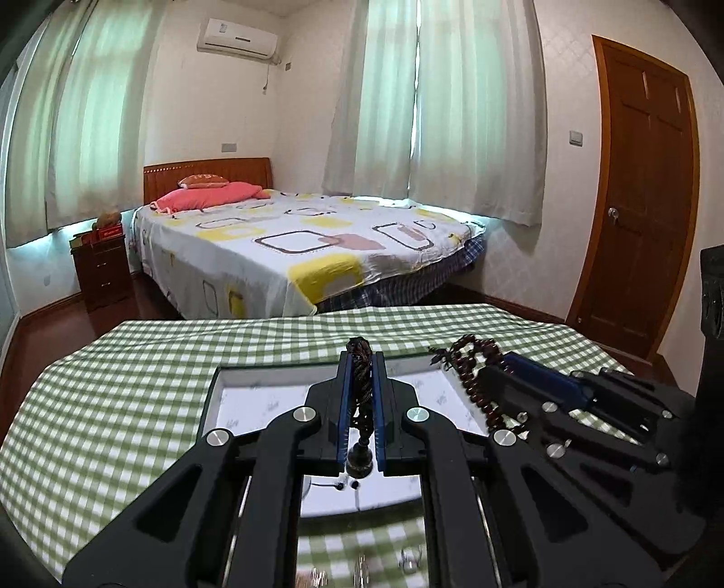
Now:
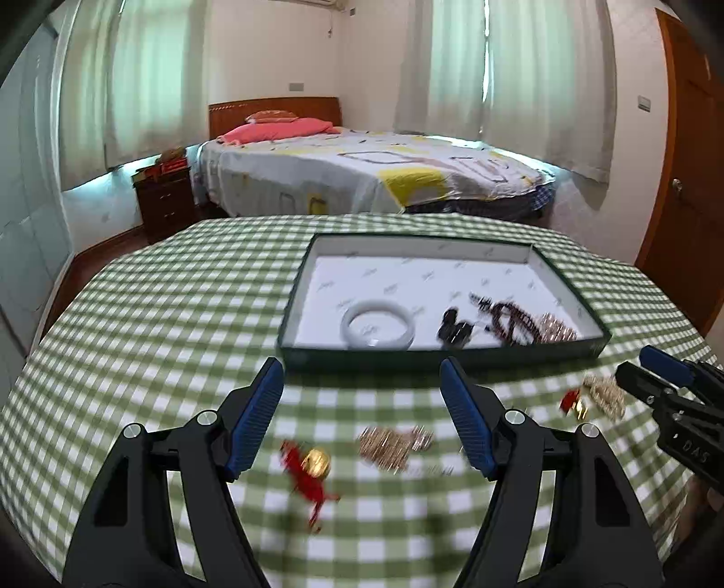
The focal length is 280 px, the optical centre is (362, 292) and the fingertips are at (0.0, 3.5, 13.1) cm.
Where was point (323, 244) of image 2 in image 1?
[227, 377]
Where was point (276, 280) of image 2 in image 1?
[187, 417]
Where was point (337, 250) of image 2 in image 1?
[241, 381]
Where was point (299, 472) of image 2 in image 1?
out of view
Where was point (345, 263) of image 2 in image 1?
[250, 394]
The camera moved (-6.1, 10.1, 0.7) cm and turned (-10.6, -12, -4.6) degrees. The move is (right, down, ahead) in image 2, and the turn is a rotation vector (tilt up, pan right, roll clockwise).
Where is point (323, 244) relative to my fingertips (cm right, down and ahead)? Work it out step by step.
Same point in image 1: (227, 377)
Lens distortion: too large to triangulate
Estimated depth: about 37.5 cm
Right of the camera = (x - centre x) * depth / focal length = (323 - 362) * 37.5 / 280 = -5.2 cm
Down from the camera = (y - centre y) * depth / focal length = (244 - 292) * 37.5 / 280 = -6.4 cm
From the fingertips = (right, down, depth) - fingertips = (-5.2, -6.4, 37.5) - (0.0, 3.5, 13.1) = (-5.2, -9.9, 24.4) cm
If I closed now, would that point be between the fingertips? no
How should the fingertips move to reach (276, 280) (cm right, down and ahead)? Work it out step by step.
Same point in image 1: (187, 417)
Lens distortion: too large to triangulate
Estimated depth: about 33.5 cm
Right of the camera: about -10.7 cm
Down from the camera: about -1.5 cm
From the fingertips = (right, down, depth) - fingertips = (-10.7, -1.5, 33.5) - (0.0, 3.5, 13.1) = (-10.7, -5.0, 20.4) cm
If I closed now, would that point be between the fingertips? no
